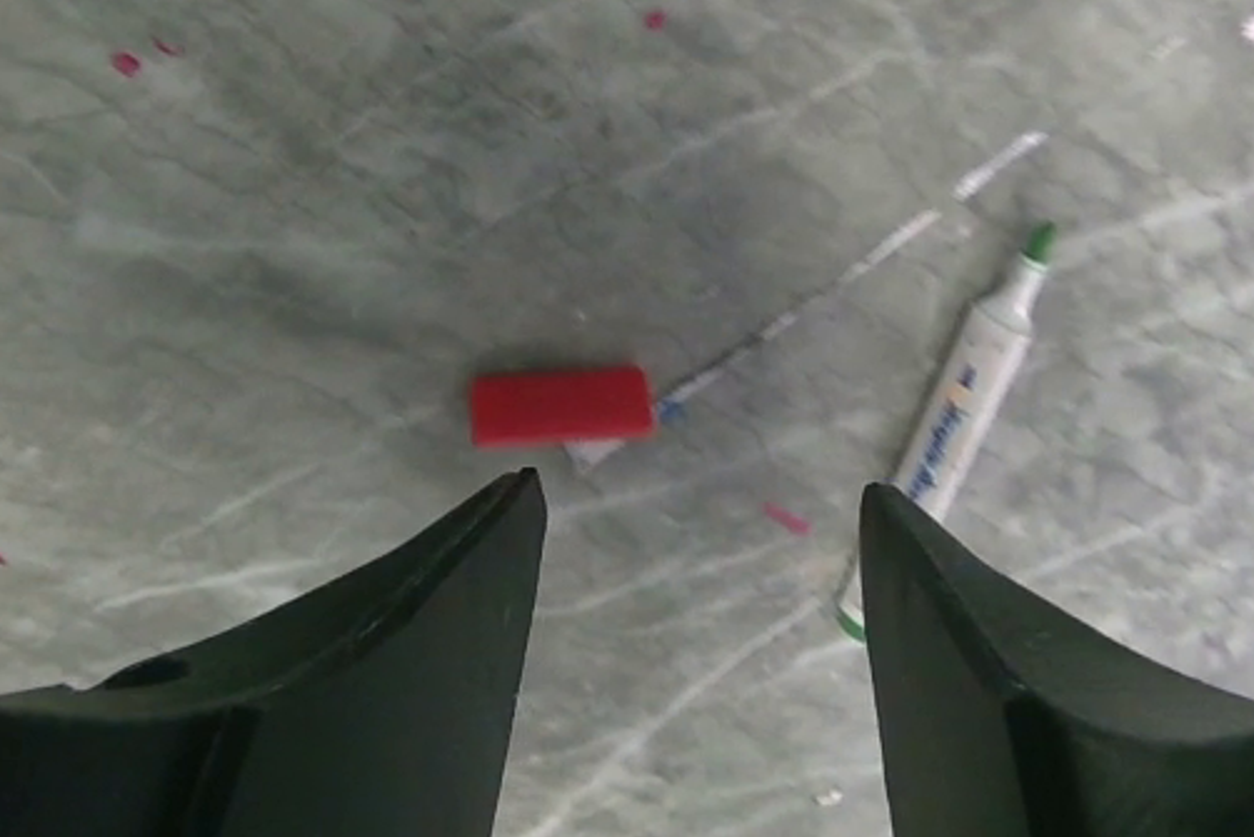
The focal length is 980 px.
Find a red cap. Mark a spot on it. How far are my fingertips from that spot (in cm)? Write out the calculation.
Where the fingertips would meet: pixel (699, 500), depth ≈ 14.9 cm
Red cap: pixel (560, 403), depth ≈ 16.8 cm
Forward = object depth - fingertip depth = 16.8 - 14.9 = 1.9 cm
Right of the fingertips ≈ -2.5 cm
Down from the fingertips ≈ -1.4 cm
Distance = √(forward² + right² + down²) = √(1.9² + (-2.5)² + (-1.4)²) = 3.4 cm
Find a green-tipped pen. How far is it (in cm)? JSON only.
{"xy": [955, 430], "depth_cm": 19.9}
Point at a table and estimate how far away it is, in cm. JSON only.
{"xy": [1142, 103], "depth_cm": 17.4}
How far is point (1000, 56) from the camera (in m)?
0.159
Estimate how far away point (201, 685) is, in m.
0.072
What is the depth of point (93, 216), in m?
0.130
